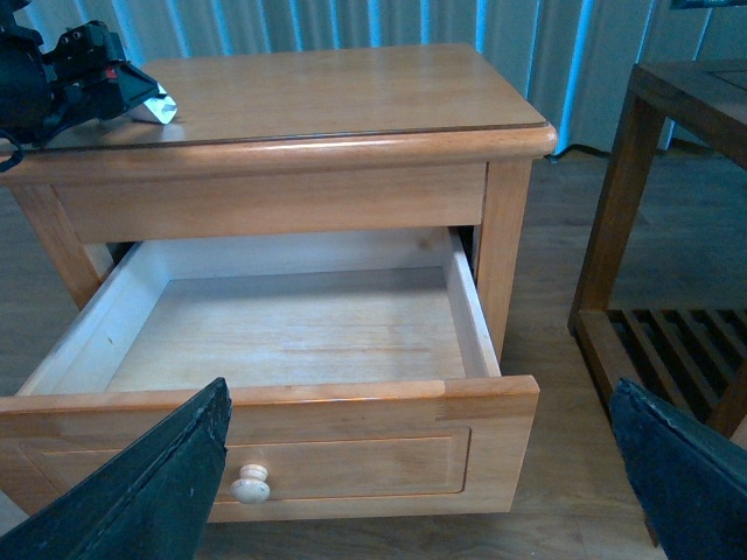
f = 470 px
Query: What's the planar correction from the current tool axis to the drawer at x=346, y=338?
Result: left: 37 millimeters, then down: 211 millimeters
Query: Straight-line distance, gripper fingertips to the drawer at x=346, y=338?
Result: 371 millimeters
